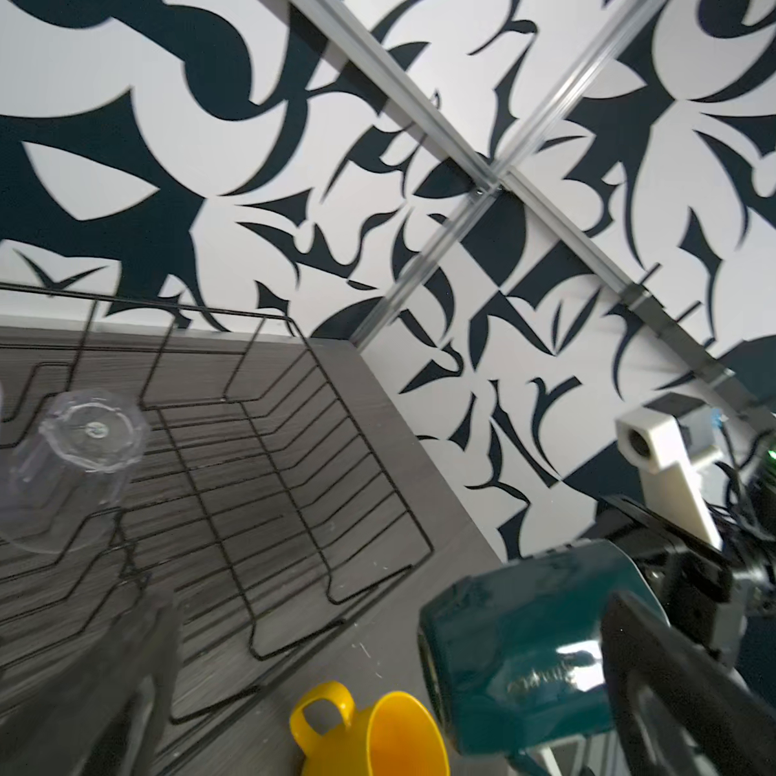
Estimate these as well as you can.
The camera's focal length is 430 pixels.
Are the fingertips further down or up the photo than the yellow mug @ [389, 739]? up
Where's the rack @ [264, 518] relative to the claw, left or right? left
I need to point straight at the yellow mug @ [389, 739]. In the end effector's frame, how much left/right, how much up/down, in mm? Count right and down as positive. 5, 339
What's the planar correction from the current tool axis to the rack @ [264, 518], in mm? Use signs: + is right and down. -134, 273
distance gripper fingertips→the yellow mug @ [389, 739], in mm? 365
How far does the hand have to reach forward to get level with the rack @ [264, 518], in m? 0.310
